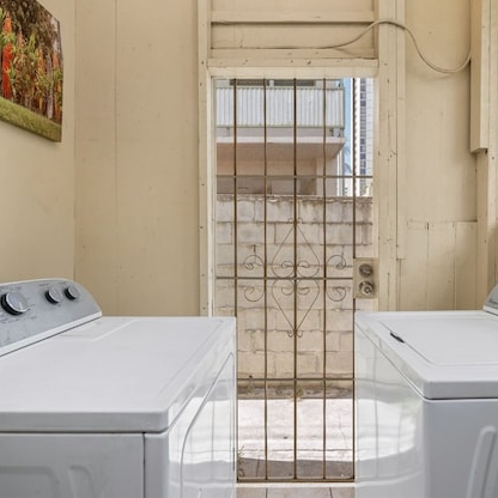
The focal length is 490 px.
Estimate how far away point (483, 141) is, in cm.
194.2
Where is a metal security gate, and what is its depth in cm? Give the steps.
Position in the image: (293, 265)
Edges: (293, 82), (293, 480)
Span in pixels = 480 - 82 = 398 px
Physical span ≈ 203.3 cm
Depth = focal length × physical span / span in pixels = 490 × 203.3 / 398 = 250.3 cm
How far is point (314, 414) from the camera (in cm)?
256.4
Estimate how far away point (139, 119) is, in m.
2.026
